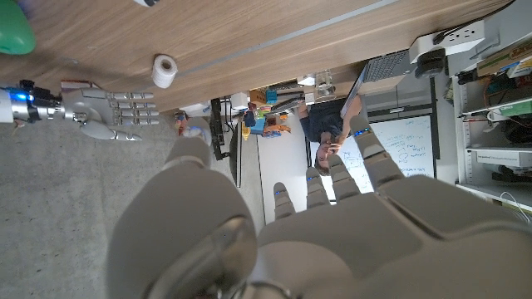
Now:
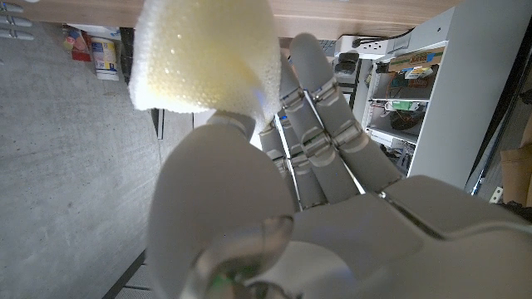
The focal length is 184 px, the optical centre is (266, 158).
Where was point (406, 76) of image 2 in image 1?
[511, 75]
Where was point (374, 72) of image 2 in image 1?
[456, 85]
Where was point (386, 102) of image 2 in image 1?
[488, 112]
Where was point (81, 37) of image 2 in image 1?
[184, 119]
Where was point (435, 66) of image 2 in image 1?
out of view
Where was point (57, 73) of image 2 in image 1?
[169, 147]
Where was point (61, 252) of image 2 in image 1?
out of view
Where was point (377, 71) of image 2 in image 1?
[461, 82]
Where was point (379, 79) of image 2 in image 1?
[466, 90]
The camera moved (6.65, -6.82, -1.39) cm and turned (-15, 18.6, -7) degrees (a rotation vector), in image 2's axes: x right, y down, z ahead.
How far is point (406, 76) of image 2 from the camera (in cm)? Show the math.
In image 1: (511, 75)
Lens distortion: small, but non-square pixels can throw off triangulation
Estimated depth ≈ 160.7 cm
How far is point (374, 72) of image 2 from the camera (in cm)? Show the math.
In image 1: (456, 85)
Lens distortion: small, but non-square pixels can throw off triangulation
Estimated depth ≈ 203.7 cm
